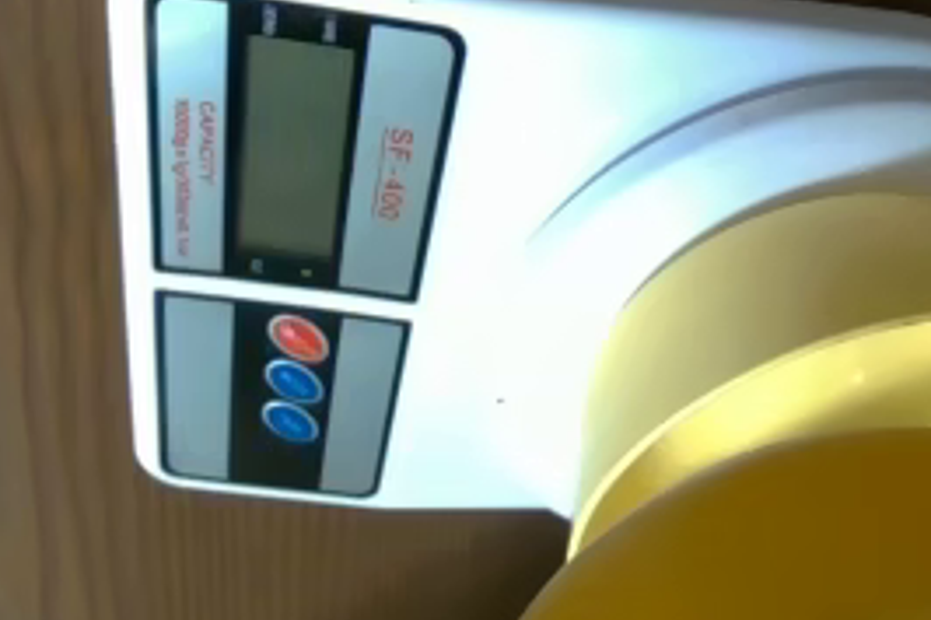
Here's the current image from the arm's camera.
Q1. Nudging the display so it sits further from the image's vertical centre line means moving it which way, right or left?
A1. Left

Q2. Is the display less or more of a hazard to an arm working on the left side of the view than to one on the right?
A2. More

